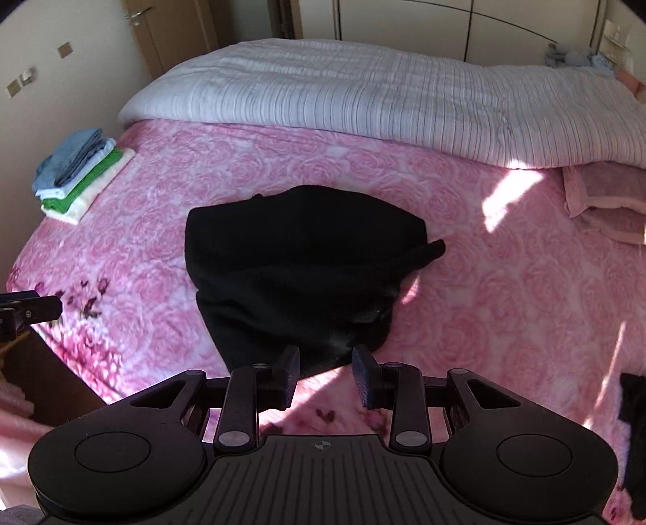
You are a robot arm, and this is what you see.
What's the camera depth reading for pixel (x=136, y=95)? It's roughly 88.0 cm from the lens.
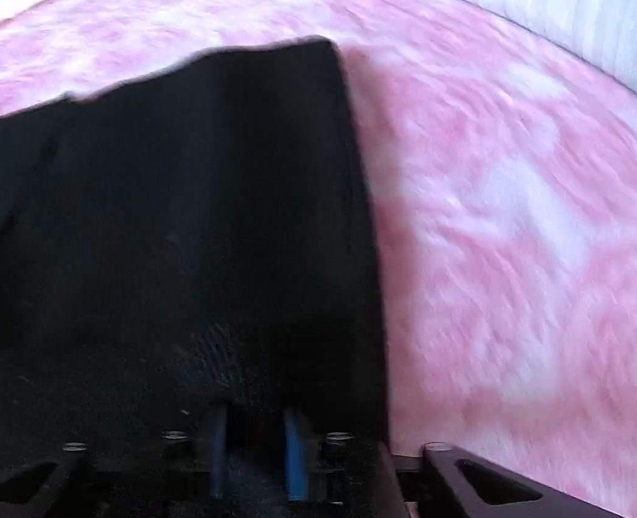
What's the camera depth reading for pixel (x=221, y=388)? It's roughly 14.3 cm from the lens.
